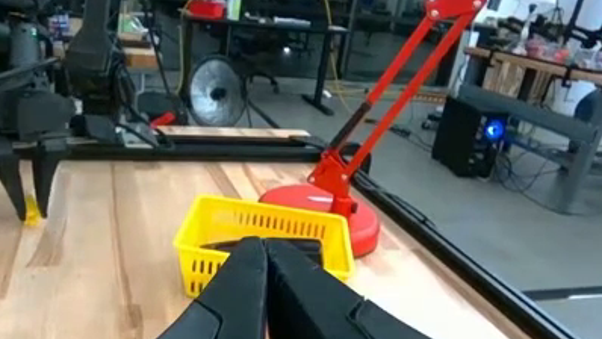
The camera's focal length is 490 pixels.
What's the distance from my viewpoint to pixel (524,115)? Answer in feet. Answer: Roughly 9.8 ft
Measure how far pixel (413,8) and pixel (332,102) are from each other. Answer in feet. Answer: Roughly 3.0 ft
I need the actual distance from pixel (342,103) to pixel (91,320), not the on-screen one. Answer in feet. Answer: Roughly 11.7 ft
